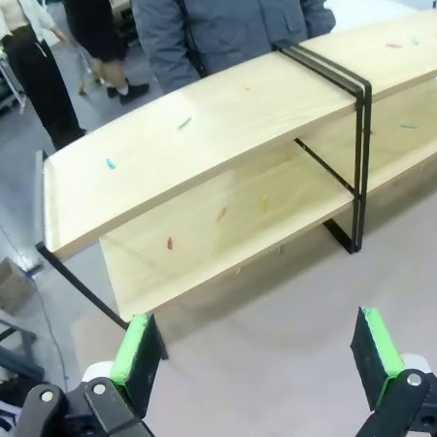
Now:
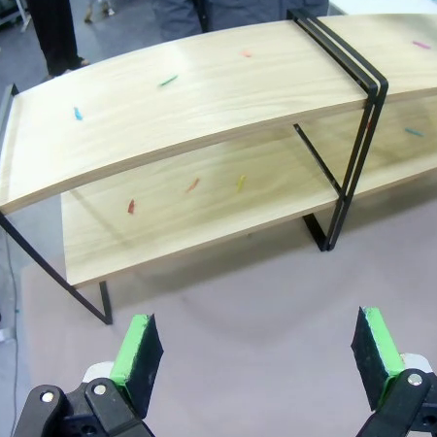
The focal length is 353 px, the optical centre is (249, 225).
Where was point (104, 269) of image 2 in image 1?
[156, 302]
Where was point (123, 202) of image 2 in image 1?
[161, 240]
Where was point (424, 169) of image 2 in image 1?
[425, 156]
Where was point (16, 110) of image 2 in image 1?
[50, 171]
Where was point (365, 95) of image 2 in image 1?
[354, 99]
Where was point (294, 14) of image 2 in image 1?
[278, 45]
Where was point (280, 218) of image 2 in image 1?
[305, 227]
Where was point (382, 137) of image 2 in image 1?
[380, 136]
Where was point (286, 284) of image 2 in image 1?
[324, 290]
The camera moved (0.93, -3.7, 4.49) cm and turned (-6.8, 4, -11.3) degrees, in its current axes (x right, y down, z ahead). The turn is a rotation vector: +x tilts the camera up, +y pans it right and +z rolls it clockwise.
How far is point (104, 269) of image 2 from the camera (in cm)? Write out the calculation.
Same point in image 1: (156, 302)
Lens distortion: too large to triangulate
Estimated depth ≈ 44.2 cm
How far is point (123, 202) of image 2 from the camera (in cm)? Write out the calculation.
Same point in image 1: (161, 240)
Lens distortion: too large to triangulate
Estimated depth ≈ 50.0 cm
